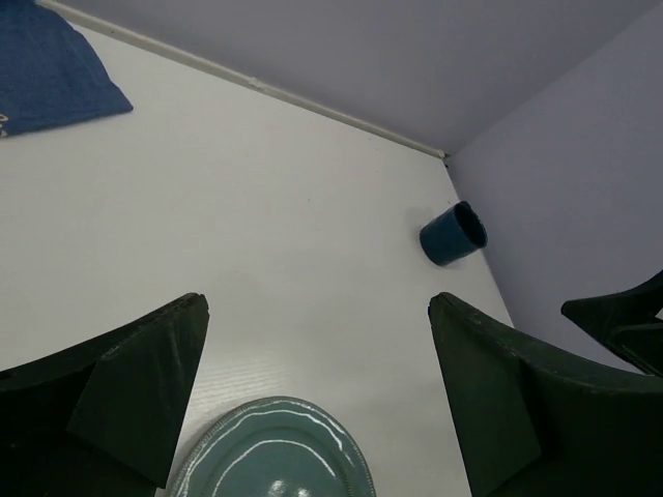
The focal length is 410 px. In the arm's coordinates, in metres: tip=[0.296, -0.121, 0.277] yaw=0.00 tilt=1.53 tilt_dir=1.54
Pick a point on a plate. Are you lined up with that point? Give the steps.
Plate: pixel (277, 445)
Going straight down, the gripper lands at: (131, 430)
Error right in the image: about 0.134 m
Error up in the image: about 0.005 m, after correcting for the viewing angle (in raw pixels, the point is below the landing spot)
Image right, in the arm's axes = (cos(yaw), sin(yaw)) = (cos(0.00), sin(0.00)) = (1.000, 0.000)
Image up, in the arm's axes = (-sin(yaw), cos(yaw)) = (0.000, 1.000)
Move = error right * image right + error up * image up = 0.134 * (1.000, 0.000) + 0.005 * (0.000, 1.000) = (0.134, 0.005) m
Target = tip + move = (0.296, -0.121) + (0.134, 0.005) = (0.430, -0.116) m
Length of the move = sqrt(0.134^2 + 0.005^2) = 0.134 m
Lined up (within 0.02 m)? 0.134 >= 0.02, so no
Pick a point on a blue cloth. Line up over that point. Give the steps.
Blue cloth: pixel (56, 85)
Going straight down, the gripper lands at: (131, 430)
Error right in the image: about -0.165 m
Error up in the image: about 0.312 m
Image right, in the arm's axes = (cos(yaw), sin(yaw)) = (cos(0.00), sin(0.00)) = (1.000, 0.000)
Image up, in the arm's axes = (-sin(yaw), cos(yaw)) = (0.000, 1.000)
Move = error right * image right + error up * image up = -0.165 * (1.000, 0.000) + 0.312 * (0.000, 1.000) = (-0.165, 0.312) m
Target = tip + move = (0.296, -0.121) + (-0.165, 0.312) = (0.131, 0.191) m
Length of the move = sqrt((-0.165)^2 + 0.312^2) = 0.353 m
Lined up before moving (within 0.02 m)? 0.353 >= 0.02, so no
